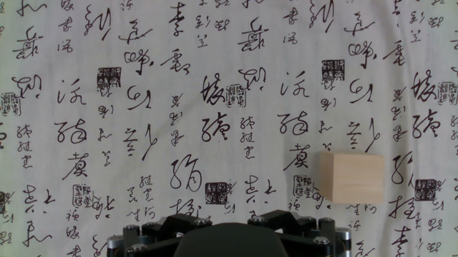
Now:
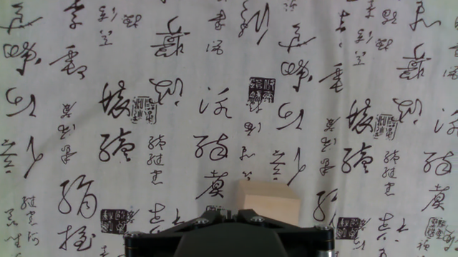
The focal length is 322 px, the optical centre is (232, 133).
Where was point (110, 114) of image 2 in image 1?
[208, 102]
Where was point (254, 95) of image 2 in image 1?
[327, 75]
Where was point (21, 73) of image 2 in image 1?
[140, 74]
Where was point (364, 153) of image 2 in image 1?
[431, 118]
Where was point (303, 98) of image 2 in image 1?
[371, 74]
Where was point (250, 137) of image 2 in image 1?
[326, 112]
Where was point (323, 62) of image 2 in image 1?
[384, 41]
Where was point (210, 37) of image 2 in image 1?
[286, 30]
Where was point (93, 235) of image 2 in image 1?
[199, 206]
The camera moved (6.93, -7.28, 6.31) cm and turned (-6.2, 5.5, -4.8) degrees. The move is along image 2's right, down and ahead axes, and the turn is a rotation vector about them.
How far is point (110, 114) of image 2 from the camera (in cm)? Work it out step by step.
Match in image 1: (208, 102)
Lens distortion: small
With the camera's turn undone = (208, 102) rotated by (6.2, -5.5, 4.8) degrees = (180, 62)
Parallax in x = 180 - 110 = 70 px
Pixels from centre = 180 - 232 = -52 px
Depth = (focal length * move right - pixels from centre * move ahead) / parallax = (322 * 6.93 - (-52) * 6.31) / 70 = (2231.46 - (-328.12)) / 70 = 2559.58 / 70 = 36.6 cm
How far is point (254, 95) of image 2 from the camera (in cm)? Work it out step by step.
Match in image 1: (327, 75)
Lens distortion: small
With the camera's turn undone = (327, 75) rotated by (6.2, -5.5, 4.8) degrees = (302, 47)
Parallax in x = 302 - 254 = 48 px
Pixels from centre = 302 - 232 = 70 px
Depth = (focal length * move right - pixels from centre * move ahead) / parallax = (322 * 6.93 - 70 * 6.31) / 48 = (2231.46 - 441.7) / 48 = 1789.76 / 48 = 37.3 cm
